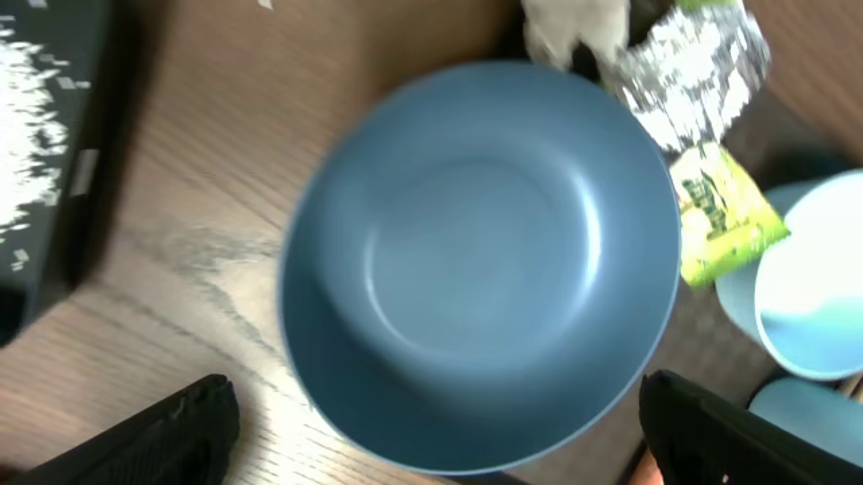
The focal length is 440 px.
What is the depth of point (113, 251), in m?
0.230
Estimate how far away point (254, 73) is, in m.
0.224
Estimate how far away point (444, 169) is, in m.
0.228
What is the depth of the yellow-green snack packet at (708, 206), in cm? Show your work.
True size ≈ 6.8 cm
Opposite edges: (681, 157), (741, 265)
Size in the image = sqrt((741 - 681)^2 + (265 - 157)^2) = 124 px
Distance from the camera = focal length * true size / size in the image = 440 * 6.8 / 124 = 24.1 cm
